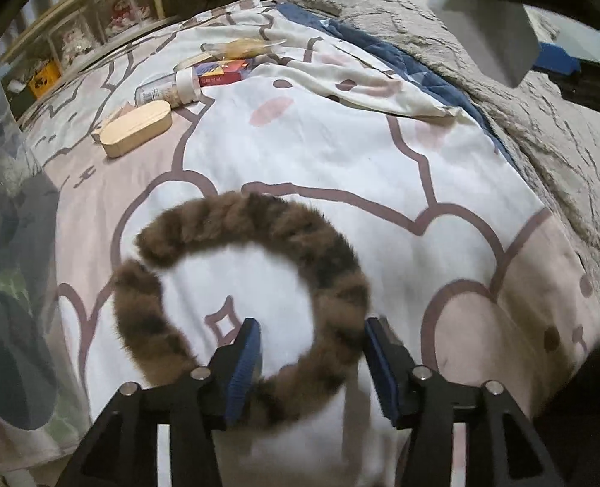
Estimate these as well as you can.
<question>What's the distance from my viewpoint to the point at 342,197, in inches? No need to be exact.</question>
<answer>Around 7 in</answer>
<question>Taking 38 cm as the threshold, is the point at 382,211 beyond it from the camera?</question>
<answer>Nope</answer>
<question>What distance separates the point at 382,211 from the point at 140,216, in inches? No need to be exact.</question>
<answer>Around 8 in</answer>
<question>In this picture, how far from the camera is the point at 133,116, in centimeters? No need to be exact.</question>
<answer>Around 22 cm</answer>
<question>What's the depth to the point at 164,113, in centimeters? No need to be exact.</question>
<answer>Around 23 cm</answer>
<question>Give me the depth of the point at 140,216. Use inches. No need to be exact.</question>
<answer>Around 7 in</answer>
